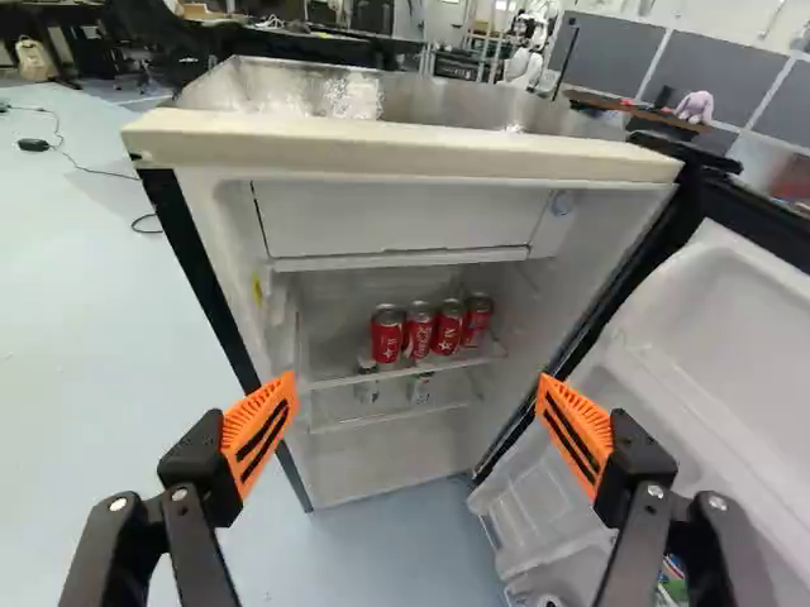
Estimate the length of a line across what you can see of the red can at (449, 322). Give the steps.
Actual span ≈ 11.0 cm
Edge pixels: (444, 355), (453, 299)
Apparent span = √((453 − 444)² + (355 − 299)²) = 57 px
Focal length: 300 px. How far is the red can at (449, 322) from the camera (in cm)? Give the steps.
Distance from the camera = focal length × actual span / apparent span = 300 × 11.0 / 57 = 57.9 cm
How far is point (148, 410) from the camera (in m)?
0.825
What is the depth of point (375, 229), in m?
0.336
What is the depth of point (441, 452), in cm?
82.3
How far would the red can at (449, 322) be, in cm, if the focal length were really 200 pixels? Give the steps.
Distance from the camera = focal length × actual span / apparent span = 200 × 11.0 / 57 = 38.6 cm
